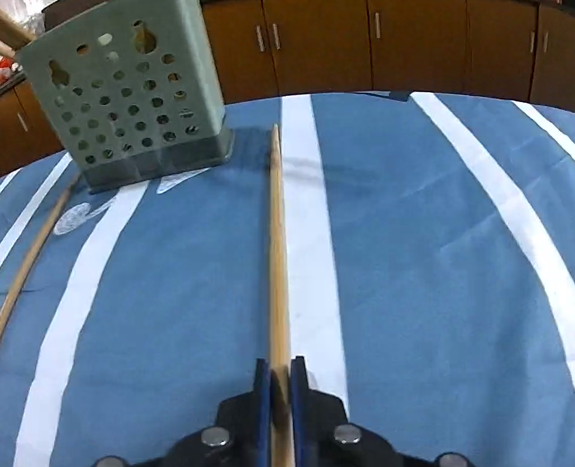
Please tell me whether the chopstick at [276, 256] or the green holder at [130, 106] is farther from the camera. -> The green holder.
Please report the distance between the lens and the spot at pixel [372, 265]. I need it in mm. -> 160 mm.
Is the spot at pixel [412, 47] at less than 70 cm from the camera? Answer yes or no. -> No.
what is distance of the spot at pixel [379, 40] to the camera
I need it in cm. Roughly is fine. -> 115 cm.
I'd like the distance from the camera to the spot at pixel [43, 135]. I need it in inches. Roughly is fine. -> 50 in.
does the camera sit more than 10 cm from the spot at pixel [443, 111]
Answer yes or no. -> Yes.
